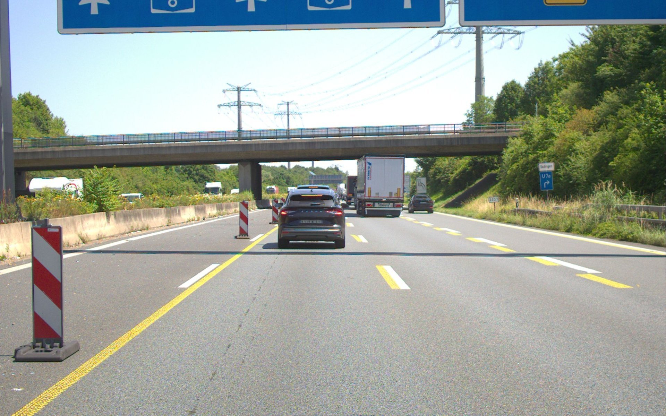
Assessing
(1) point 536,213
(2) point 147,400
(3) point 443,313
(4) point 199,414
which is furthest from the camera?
(1) point 536,213

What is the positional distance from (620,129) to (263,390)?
202 feet

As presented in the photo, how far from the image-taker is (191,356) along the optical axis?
10960 millimetres

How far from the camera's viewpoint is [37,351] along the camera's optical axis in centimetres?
1078

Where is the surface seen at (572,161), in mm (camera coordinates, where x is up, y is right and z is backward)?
(2512, 14319, -70315)

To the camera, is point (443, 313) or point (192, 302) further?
point (192, 302)

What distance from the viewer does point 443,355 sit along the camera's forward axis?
11.0 metres

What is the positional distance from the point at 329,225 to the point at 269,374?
20986mm

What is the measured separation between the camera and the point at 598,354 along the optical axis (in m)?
11.4

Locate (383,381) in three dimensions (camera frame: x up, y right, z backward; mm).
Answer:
(-1409, 418, -9503)

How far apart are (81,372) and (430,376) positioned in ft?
9.63

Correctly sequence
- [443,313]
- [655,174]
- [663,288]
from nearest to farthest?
[443,313] → [663,288] → [655,174]

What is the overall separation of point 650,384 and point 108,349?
4.99 metres

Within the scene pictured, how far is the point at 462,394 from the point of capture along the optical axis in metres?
8.97

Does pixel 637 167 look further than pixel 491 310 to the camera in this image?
Yes

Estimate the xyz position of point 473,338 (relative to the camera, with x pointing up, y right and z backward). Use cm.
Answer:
(-140, 149, -1245)

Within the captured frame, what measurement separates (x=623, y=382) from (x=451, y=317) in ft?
15.8

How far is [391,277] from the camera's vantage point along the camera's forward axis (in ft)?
69.3

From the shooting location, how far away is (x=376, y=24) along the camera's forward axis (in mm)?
28485

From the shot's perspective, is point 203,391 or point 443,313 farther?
point 443,313

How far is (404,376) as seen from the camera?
9.79 meters

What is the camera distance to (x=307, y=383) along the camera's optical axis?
9.48m

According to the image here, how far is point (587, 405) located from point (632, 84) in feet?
242
